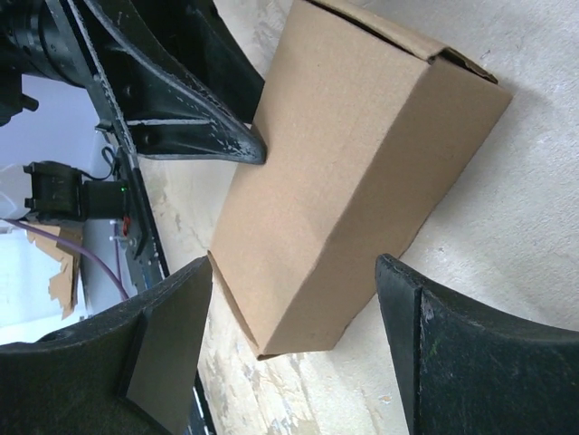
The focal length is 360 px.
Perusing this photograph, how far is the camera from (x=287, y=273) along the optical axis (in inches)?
7.37

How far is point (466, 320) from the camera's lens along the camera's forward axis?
7.7 cm

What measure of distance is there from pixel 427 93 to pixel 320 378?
0.20 m

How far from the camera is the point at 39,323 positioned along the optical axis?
2.38 m

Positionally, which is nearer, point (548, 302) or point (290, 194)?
point (548, 302)

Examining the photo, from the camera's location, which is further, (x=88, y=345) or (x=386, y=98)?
(x=386, y=98)

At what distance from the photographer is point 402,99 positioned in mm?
129

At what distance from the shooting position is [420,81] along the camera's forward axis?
0.12 m

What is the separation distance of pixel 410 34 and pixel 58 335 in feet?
0.47

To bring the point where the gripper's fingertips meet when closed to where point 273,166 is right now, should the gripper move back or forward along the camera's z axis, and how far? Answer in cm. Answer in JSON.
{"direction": "forward", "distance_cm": 4.4}

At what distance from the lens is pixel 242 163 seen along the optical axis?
0.721 ft

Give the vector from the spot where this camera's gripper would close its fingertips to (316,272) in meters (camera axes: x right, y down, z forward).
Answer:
(0.011, 0.009, 0.026)

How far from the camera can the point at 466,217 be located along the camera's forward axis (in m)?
0.16

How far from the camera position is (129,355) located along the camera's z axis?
0.08 metres

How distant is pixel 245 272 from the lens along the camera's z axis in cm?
22.0

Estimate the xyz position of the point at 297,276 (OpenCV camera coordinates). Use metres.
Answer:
(0.001, 0.028, 0.181)

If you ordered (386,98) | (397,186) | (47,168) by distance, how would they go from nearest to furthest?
(386,98) → (397,186) → (47,168)

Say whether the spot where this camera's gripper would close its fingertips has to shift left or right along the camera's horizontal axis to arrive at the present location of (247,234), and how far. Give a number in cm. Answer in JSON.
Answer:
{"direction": "left", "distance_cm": 2.8}

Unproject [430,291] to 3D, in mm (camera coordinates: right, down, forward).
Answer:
(38, 19, 99)

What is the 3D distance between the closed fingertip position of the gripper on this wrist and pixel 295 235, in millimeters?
34

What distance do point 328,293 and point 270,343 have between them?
47 millimetres

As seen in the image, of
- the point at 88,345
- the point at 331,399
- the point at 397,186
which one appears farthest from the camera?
the point at 331,399

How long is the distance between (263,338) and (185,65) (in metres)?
0.18

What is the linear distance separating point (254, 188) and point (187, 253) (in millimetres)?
242

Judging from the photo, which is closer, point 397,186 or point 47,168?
point 397,186

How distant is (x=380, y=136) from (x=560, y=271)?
0.09 m

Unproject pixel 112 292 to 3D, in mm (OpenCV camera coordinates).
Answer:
(-369, 141, 712)
